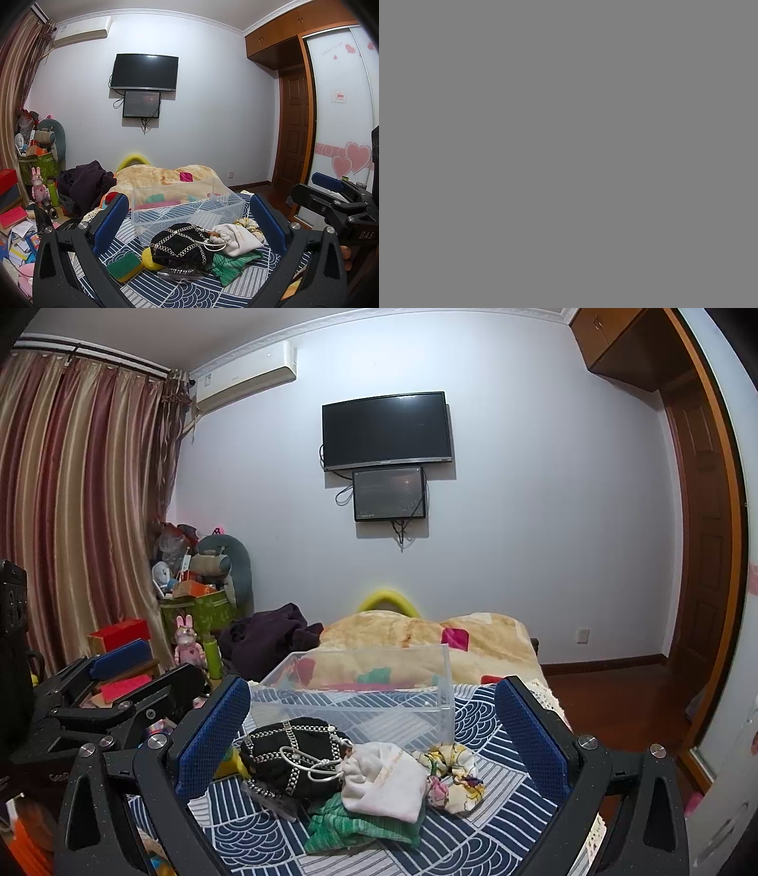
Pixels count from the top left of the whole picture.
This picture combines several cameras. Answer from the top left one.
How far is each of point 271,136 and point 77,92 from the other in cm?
290.0

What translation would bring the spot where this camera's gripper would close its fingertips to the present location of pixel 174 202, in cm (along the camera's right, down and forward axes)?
(-4.8, 11.6, 30.1)

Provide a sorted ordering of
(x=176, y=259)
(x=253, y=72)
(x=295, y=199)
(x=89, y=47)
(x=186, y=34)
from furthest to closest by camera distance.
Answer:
1. (x=253, y=72)
2. (x=186, y=34)
3. (x=89, y=47)
4. (x=176, y=259)
5. (x=295, y=199)

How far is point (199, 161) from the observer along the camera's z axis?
6.035 ft

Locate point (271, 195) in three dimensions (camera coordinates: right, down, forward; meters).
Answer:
(1.241, 0.649, 1.916)

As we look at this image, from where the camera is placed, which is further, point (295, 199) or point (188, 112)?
point (188, 112)

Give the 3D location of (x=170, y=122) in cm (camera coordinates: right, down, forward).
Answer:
(-22.7, -35.3, 163.3)

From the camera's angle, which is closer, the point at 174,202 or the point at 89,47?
the point at 174,202

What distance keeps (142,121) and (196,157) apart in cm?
78.5

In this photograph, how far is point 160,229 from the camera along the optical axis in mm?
260

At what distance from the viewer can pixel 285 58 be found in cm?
146.1

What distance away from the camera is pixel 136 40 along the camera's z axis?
1297 millimetres

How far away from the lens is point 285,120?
197.4cm

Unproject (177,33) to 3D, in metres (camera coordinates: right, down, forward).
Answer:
(-0.167, -1.578, 1.427)

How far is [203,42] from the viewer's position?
1.556 meters

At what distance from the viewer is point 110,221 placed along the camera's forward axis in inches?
3.07

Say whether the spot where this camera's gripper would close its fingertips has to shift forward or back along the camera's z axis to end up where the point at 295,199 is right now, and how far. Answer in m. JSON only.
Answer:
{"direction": "back", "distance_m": 0.023}

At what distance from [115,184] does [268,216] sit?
80.9cm

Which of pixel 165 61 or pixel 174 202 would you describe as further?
pixel 165 61

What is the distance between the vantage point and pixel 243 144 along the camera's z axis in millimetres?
2017

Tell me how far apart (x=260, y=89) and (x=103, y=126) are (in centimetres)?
228.6

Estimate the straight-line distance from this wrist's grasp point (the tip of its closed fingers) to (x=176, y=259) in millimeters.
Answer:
141

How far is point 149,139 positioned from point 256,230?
1488 millimetres

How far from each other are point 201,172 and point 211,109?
3.481 ft

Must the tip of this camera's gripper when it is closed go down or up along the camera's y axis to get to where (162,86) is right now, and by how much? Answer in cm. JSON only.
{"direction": "up", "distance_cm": 76.0}

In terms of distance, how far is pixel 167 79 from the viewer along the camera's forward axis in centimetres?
146.0

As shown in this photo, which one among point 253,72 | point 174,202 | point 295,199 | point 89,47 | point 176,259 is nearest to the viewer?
point 295,199
